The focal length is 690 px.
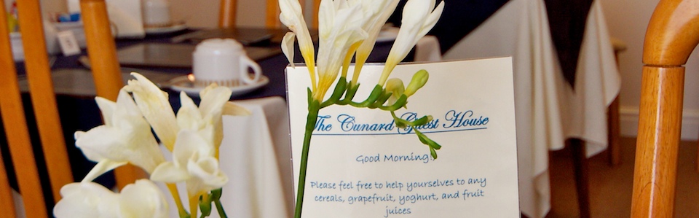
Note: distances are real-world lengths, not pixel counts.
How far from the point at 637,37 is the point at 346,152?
9.35 ft

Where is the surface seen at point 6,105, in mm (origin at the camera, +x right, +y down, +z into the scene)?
(-461, -5, 931)

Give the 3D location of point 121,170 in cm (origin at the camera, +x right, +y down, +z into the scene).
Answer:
(-33, 9, 101)

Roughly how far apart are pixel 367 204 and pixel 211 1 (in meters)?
2.76

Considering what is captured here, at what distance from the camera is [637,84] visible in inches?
122

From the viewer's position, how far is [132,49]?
1487mm

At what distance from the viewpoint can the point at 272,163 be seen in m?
0.92

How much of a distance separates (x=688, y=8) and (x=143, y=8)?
4.86 feet

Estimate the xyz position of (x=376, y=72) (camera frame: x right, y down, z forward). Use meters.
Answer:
(0.02, -0.03, 0.50)

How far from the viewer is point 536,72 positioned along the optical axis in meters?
1.67

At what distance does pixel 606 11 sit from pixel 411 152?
278cm

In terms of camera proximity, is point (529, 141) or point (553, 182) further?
point (553, 182)

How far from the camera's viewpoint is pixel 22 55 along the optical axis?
136 centimetres

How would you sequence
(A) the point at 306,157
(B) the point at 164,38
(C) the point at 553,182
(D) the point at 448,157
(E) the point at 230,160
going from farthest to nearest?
(C) the point at 553,182 → (B) the point at 164,38 → (E) the point at 230,160 → (D) the point at 448,157 → (A) the point at 306,157

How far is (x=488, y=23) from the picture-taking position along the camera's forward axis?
1.74 metres

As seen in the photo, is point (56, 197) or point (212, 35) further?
point (212, 35)

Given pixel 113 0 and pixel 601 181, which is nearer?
pixel 113 0

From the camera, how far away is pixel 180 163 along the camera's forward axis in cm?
31

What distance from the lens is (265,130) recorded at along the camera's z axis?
0.91 meters

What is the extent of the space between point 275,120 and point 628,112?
2.60 m

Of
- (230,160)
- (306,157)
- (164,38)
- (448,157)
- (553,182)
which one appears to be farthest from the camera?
(553,182)

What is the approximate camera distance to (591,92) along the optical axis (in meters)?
1.86

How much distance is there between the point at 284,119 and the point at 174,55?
53cm
